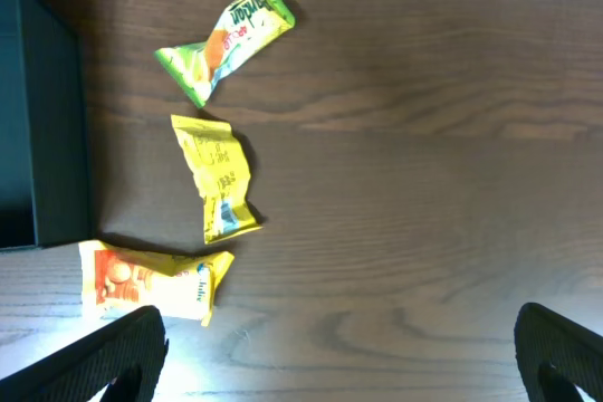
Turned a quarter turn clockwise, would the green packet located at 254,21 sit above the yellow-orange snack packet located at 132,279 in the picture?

no

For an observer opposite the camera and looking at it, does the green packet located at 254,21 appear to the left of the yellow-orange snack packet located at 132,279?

yes

